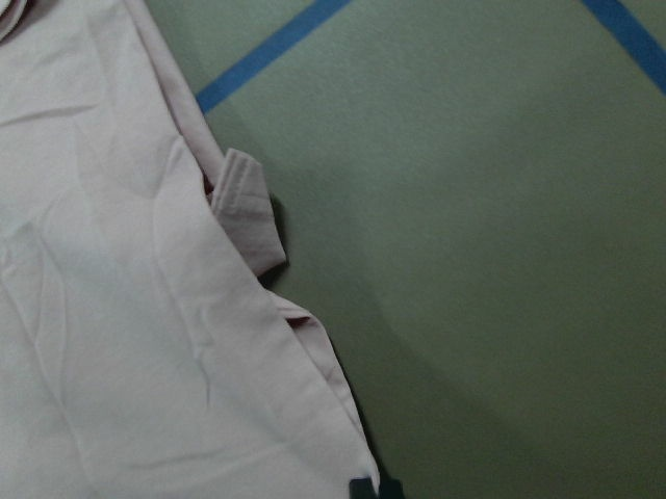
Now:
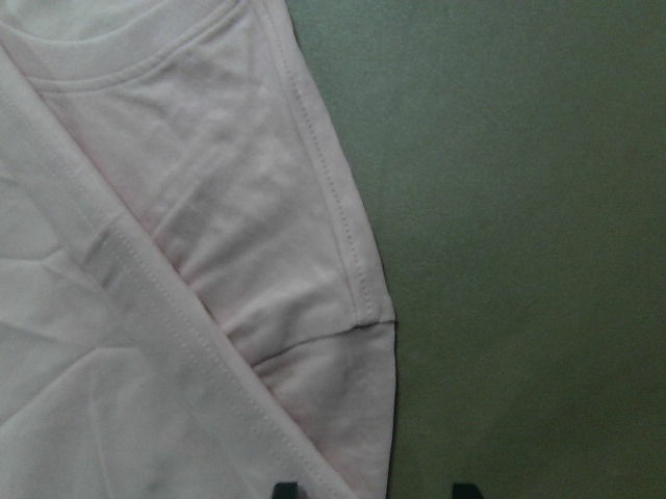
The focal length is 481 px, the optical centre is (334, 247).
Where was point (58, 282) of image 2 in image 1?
out of view
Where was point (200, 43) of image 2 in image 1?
out of view
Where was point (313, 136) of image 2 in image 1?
out of view
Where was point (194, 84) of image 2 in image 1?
out of view
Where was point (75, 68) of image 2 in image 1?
out of view
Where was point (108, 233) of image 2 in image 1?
out of view
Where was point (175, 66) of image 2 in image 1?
out of view
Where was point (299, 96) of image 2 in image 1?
out of view
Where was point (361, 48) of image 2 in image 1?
out of view
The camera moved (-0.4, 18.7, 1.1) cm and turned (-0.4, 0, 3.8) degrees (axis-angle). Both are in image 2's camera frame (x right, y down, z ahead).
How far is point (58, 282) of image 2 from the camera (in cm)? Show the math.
Match in image 1: out of view, so can't triangulate
Depth ≈ 18.0 cm
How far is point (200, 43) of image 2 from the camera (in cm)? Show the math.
Match in image 1: out of view, so can't triangulate
Depth ≈ 17.7 cm
